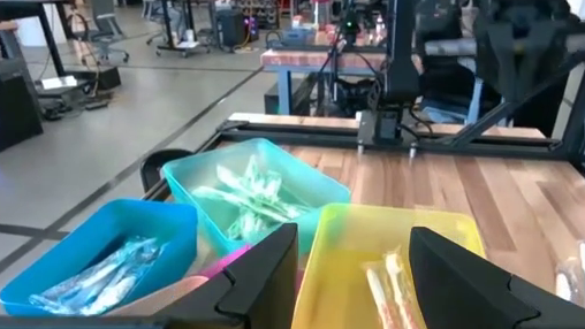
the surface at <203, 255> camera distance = 0.50 metres
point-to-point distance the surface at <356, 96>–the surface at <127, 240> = 1.74 metres
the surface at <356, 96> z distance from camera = 2.09 metres
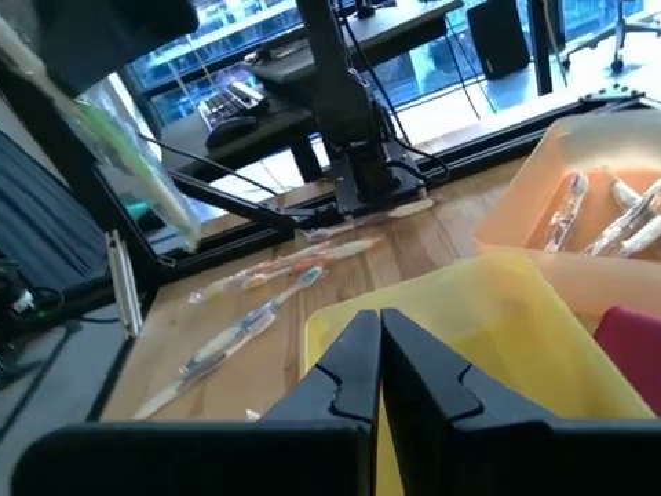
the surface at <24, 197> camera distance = 2.67 metres
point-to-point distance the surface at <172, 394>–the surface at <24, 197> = 2.80 metres
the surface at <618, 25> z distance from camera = 2.98 metres
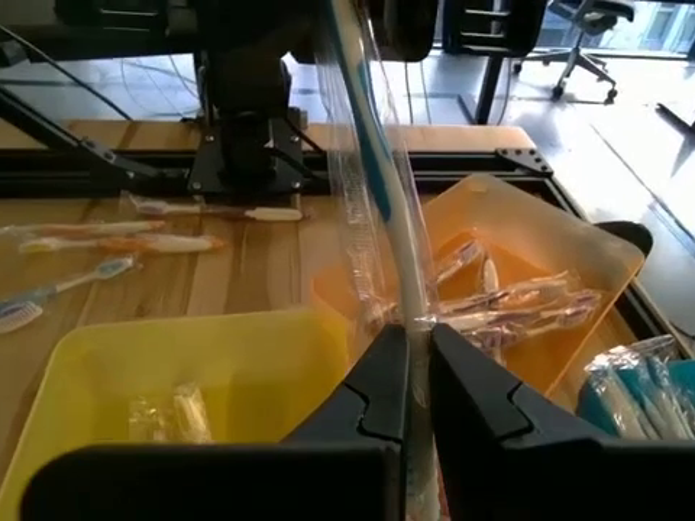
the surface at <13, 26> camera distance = 0.73 metres
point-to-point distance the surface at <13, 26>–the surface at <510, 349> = 0.85 metres
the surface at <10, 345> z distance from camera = 0.39 metres
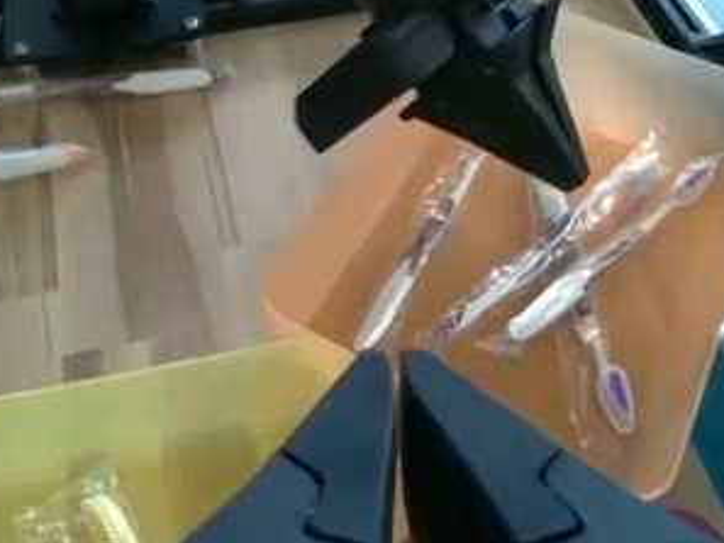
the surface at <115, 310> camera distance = 0.41 metres
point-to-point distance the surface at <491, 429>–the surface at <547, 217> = 0.37 metres
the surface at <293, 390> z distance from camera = 0.35 metres
